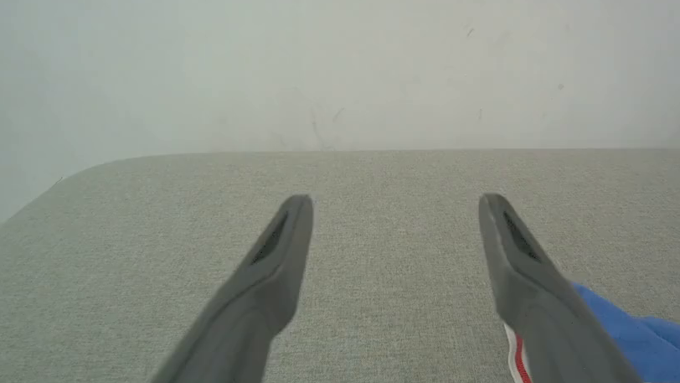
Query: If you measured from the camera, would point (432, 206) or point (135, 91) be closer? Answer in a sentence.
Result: Point (432, 206) is in front.
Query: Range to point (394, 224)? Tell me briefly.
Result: Depth: 35 cm.
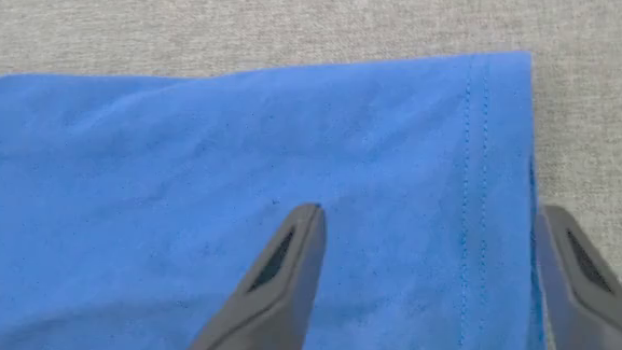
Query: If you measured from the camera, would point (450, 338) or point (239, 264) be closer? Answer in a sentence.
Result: Point (450, 338) is in front.
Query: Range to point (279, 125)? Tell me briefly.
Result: Depth: 17 cm.
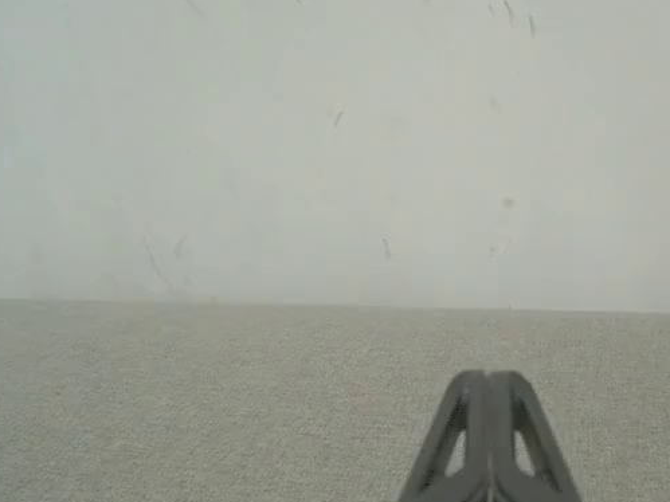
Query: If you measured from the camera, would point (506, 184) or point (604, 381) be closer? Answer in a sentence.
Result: Point (604, 381) is in front.
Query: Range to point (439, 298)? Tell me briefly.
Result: Depth: 66 cm.
